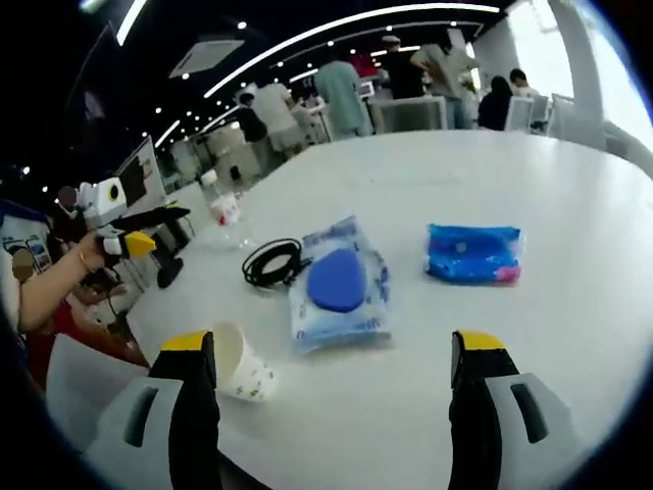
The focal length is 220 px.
How much distance separates the camera from pixel (x=179, y=183)?
A. 1476 mm B. 3925 mm C. 2406 mm D. 6401 mm

B

Range to pixel (x=252, y=173)?
A. 26695 mm B. 14364 mm C. 7728 mm D. 4158 mm

D

From where the camera is, is pixel (x=278, y=405) the more distant one compared to pixel (x=360, y=314)?
A. Yes B. No

B

Depth check: is pixel (x=399, y=332) in front of pixel (x=466, y=359) from the camera's point of view?
A. No B. Yes

A

Distance from camera to pixel (x=355, y=268): does it exceed 500 mm?
A. No B. Yes

A

Next, the distance between pixel (x=466, y=359) and pixel (x=252, y=173).
A. 8996 mm B. 4668 mm

B

